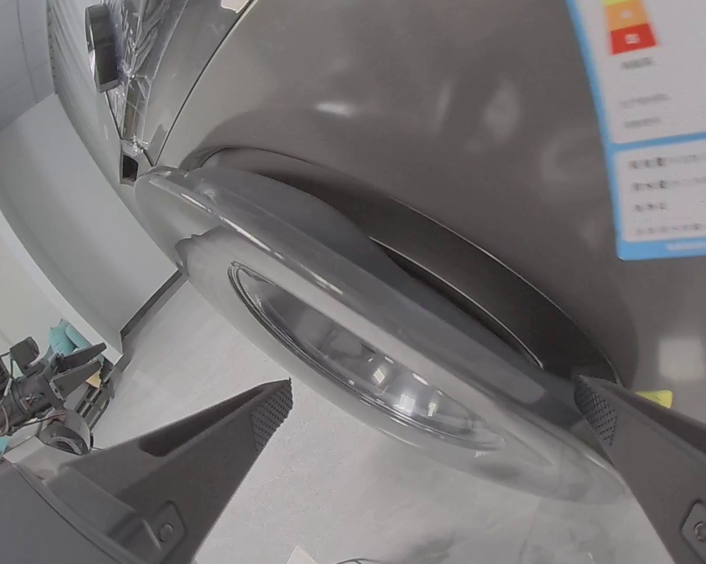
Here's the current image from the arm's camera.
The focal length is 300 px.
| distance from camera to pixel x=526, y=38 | 4.5 centimeters |
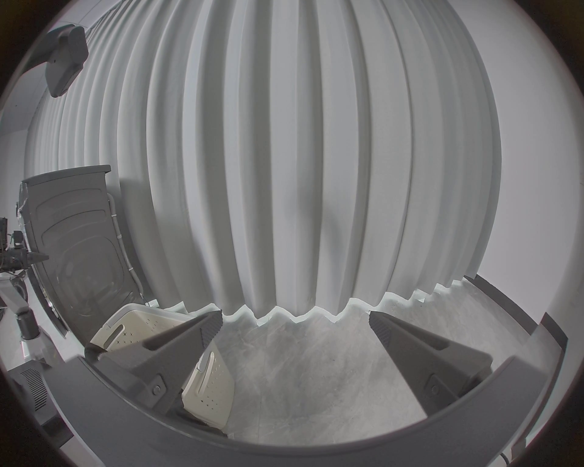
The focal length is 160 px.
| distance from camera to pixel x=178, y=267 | 67.2 centimeters |
